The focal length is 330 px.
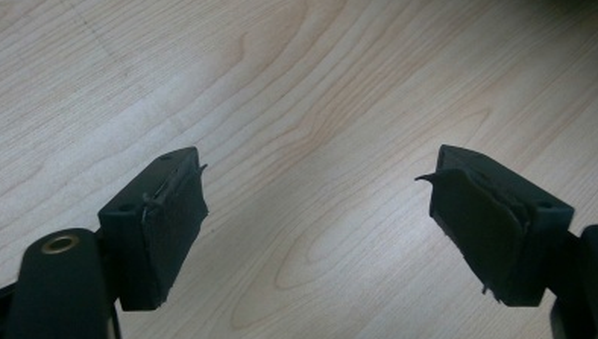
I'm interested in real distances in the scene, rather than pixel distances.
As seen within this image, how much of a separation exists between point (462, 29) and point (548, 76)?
0.068m

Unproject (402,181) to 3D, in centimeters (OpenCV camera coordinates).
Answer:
(6.2, 0.7, 19.7)

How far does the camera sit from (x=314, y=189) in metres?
0.189

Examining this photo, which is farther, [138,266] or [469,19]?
[469,19]

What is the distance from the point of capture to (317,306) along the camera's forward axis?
176 mm

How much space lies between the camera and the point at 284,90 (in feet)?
0.652

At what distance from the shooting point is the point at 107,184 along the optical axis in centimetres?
17.4

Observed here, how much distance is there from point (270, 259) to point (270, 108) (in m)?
0.086

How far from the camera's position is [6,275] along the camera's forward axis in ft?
0.520

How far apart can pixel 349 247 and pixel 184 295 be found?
9.2 centimetres

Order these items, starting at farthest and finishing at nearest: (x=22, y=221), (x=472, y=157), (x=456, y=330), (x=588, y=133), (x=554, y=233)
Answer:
(x=588, y=133), (x=456, y=330), (x=22, y=221), (x=472, y=157), (x=554, y=233)

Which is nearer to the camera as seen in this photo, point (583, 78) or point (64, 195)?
point (64, 195)

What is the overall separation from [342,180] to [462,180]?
103 millimetres

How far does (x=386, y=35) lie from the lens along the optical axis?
0.217m

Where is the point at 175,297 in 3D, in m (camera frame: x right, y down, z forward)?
(-0.064, 0.066, 0.167)

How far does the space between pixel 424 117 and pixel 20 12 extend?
0.811 feet

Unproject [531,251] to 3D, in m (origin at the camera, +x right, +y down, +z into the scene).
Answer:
(0.050, 0.018, 0.071)

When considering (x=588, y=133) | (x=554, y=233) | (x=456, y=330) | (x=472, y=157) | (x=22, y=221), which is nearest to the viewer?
(x=554, y=233)

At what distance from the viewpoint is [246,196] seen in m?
0.183

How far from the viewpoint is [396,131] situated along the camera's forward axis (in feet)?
0.668

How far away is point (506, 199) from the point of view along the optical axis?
0.075m

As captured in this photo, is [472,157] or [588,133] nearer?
[472,157]

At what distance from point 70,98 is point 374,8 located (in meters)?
0.195
